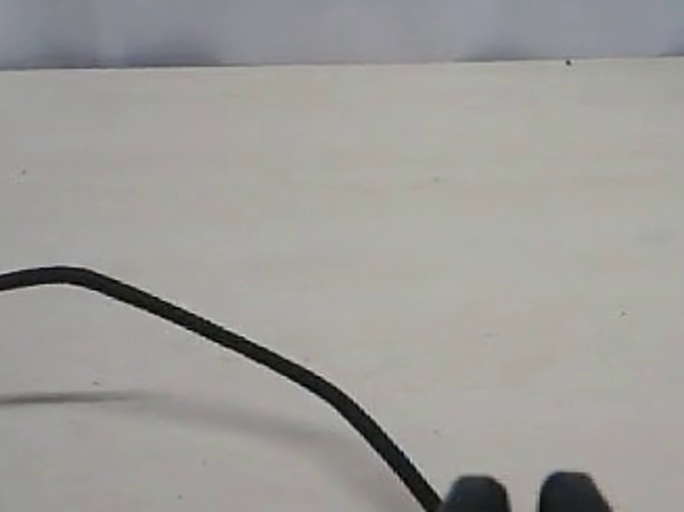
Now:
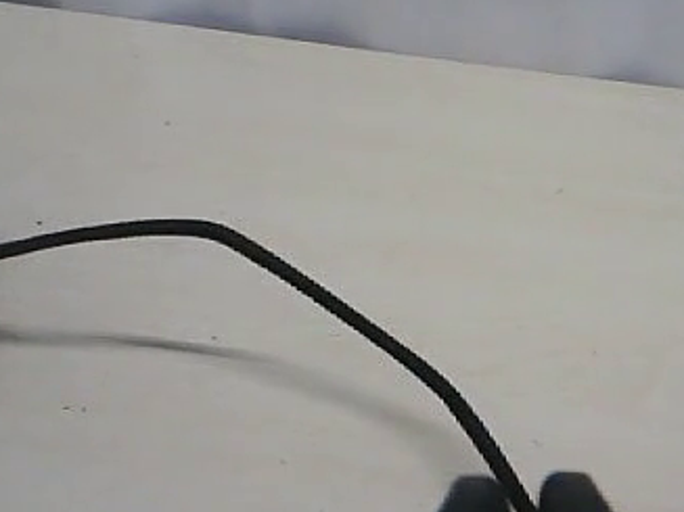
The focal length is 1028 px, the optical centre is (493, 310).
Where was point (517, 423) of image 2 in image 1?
[413, 418]
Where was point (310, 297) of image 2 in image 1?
[189, 326]
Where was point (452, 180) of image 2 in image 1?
[325, 185]
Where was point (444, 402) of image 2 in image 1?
[337, 409]
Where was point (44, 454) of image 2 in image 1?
out of view
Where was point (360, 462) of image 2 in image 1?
[257, 485]
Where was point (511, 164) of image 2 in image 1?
[383, 159]
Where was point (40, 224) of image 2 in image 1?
out of view
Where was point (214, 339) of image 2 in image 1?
[93, 385]
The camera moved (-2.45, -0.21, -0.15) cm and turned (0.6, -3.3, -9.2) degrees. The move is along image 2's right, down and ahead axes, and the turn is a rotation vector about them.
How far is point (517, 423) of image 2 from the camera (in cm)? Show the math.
Same point in image 1: (413, 418)
Lens distortion: small
Corrected for the turn = (413, 418) rotated by (-0.6, 3.3, 9.2) degrees = (455, 419)
Parallax in x = 455 - 517 = -62 px
Pixels from centre = 455 - 493 = -38 px
Depth = (focal length * move right - pixels from centre * move ahead) / parallax = (1028 * (-2.45) - (-38) * (-0.15)) / (-62) = (-2518.6 - 5.7) / (-62) = -2524.3 / (-62) = 40.7 cm
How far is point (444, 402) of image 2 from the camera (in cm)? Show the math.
Same point in image 1: (337, 409)
Lens distortion: small
Corrected for the turn = (337, 409) rotated by (-0.6, 3.3, 9.2) degrees = (382, 398)
Parallax in x = 382 - 444 = -62 px
Pixels from centre = 382 - 493 = -111 px
Depth = (focal length * move right - pixels from centre * move ahead) / parallax = (1028 * (-2.45) - (-111) * (-0.15)) / (-62) = (-2518.6 - 16.65) / (-62) = -2535.25 / (-62) = 40.9 cm
